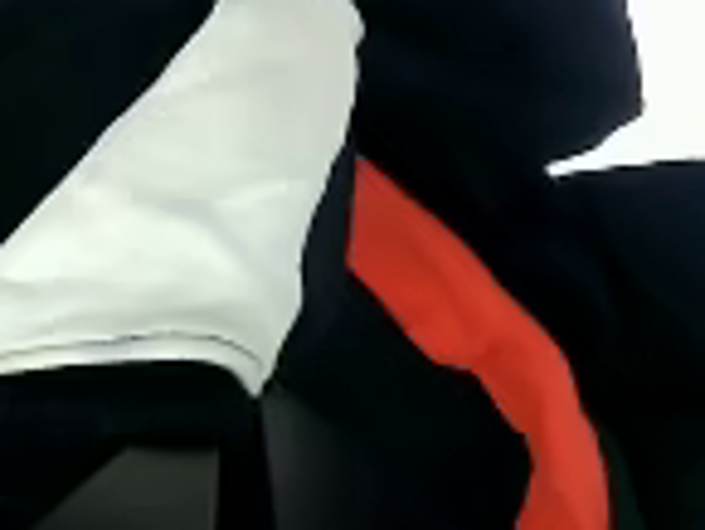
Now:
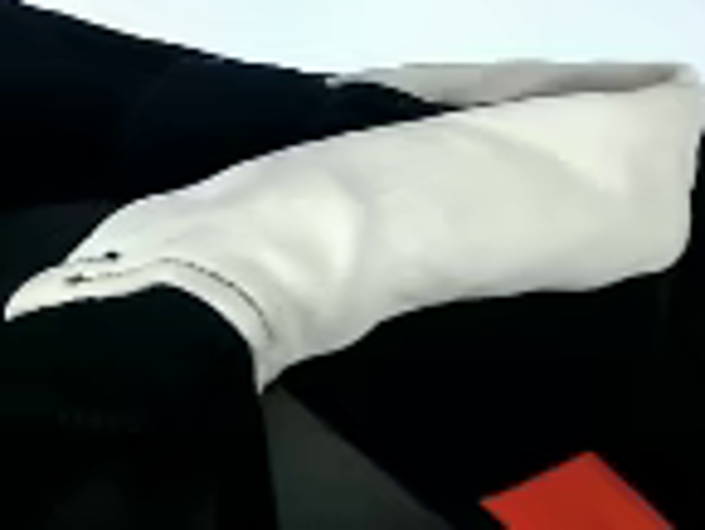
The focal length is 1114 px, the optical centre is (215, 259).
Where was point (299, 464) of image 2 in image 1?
on the gripper
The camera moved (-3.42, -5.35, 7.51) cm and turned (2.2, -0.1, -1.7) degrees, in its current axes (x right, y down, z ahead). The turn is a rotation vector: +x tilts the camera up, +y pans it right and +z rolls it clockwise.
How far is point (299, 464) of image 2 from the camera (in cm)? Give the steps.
Same point in image 1: it moves with the camera, so can't triangulate
Depth by eye ≈ 13.0 cm
